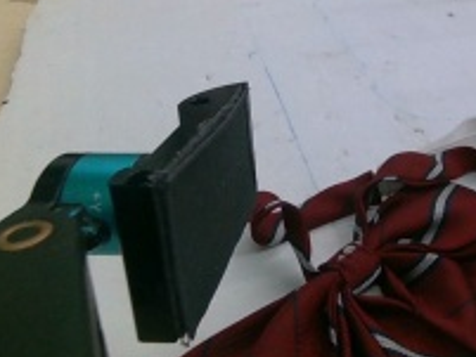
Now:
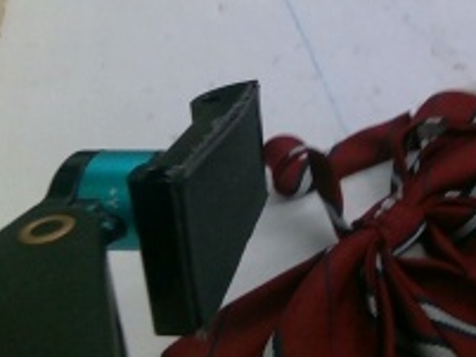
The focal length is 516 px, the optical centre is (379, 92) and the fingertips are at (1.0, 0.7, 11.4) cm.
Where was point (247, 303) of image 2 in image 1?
[225, 338]
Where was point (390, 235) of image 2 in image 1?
[350, 277]
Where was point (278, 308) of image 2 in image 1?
[252, 340]
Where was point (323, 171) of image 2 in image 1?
[295, 222]
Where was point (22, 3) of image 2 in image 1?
[28, 72]
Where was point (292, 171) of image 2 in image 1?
[268, 222]
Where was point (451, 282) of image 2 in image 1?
[402, 317]
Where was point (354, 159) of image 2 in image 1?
[322, 212]
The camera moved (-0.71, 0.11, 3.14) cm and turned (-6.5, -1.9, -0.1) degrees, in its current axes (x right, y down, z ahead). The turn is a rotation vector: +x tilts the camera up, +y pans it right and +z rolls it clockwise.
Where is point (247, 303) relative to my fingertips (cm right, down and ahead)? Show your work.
Same point in image 1: (225, 338)
Lens distortion: small
Corrected for the turn = (225, 338) rotated by (6.5, 1.9, 0.1) degrees = (250, 267)
Parallax in y = 267 - 303 = -36 px
Pixels from centre = 267 - 92 = 175 px
Depth = (focal length * move down - pixels from centre * move ahead) / parallax = (516 * 0.11 - 175 * 3.14) / (-36) = (56.76 - 549.5) / (-36) = -492.74 / (-36) = 13.7 cm
Right of the camera = (x - centre x) * depth / focal length = (247 - 379) * 13.7 / 516 = -3.5 cm
Down from the camera = (y - centre y) * depth / focal length = (303 - 92) * 13.7 / 516 = 5.6 cm
From the fingertips = (right, down, depth) - fingertips = (-3.5, 5.6, 13.7) - (1.0, 0.7, 11.4) = (-4.5, 4.9, 2.3) cm
Is that point where the fingertips would close? no
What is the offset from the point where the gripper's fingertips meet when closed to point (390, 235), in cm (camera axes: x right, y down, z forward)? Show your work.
Same point in image 1: (350, 277)
Lens distortion: small
Corrected for the turn = (350, 277) rotated by (6.5, 1.9, 0.1) degrees = (368, 213)
Parallax in x = 368 - 390 = -22 px
Pixels from centre = 368 - 379 = -11 px
Depth = (focal length * move right - pixels from centre * move ahead) / parallax = (516 * (-0.71) - (-11) * 3.14) / (-22) = (-366.36 - (-34.54)) / (-22) = -331.82 / (-22) = 15.1 cm
Right of the camera = (x - centre x) * depth / focal length = (390 - 379) * 15.1 / 516 = 0.3 cm
Down from the camera = (y - centre y) * depth / focal length = (235 - 92) * 15.1 / 516 = 4.2 cm
From the fingertips = (right, down, depth) - fingertips = (0.3, 4.2, 15.1) - (1.0, 0.7, 11.4) = (-0.7, 3.5, 3.7) cm
Is that point where the fingertips would close? no
